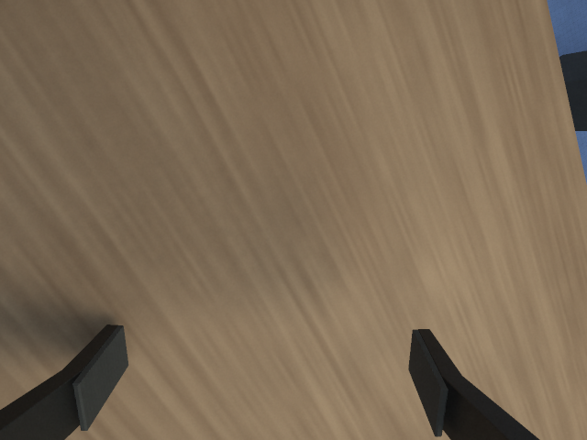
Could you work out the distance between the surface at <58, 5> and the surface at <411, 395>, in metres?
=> around 0.206 metres
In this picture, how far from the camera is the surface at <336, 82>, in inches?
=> around 5.9 inches
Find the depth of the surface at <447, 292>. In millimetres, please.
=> around 190 millimetres
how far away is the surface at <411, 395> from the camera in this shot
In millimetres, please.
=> around 195 millimetres
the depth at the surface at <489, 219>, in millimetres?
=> around 190 millimetres
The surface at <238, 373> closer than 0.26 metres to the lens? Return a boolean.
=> true
